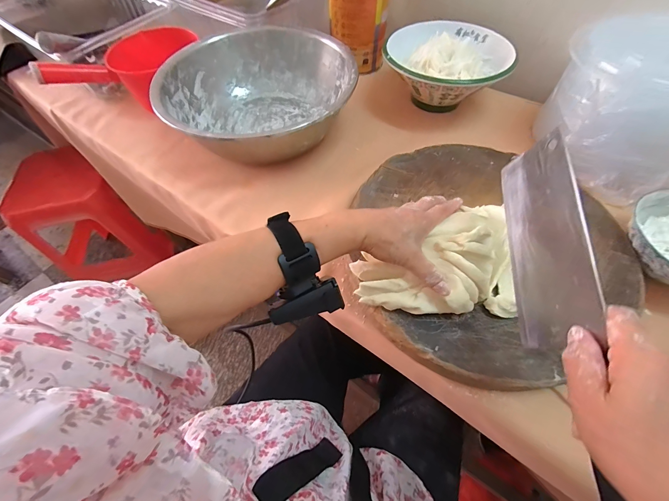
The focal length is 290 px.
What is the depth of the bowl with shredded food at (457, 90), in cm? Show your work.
Edge pixels: (383, 55), (516, 55)
Real size ≈ 26.5 cm
Size in the image = 516 − 383 = 133 px
Depth = focal length × real size ÷ size in the image = 290 × 26.5 ÷ 133 = 57.8 cm
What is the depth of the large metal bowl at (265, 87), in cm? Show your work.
Edge pixels: (148, 92), (353, 92)
Real size ≈ 38.1 cm
Size in the image = 353 − 148 = 205 px
Depth = focal length × real size ÷ size in the image = 290 × 38.1 ÷ 205 = 53.9 cm
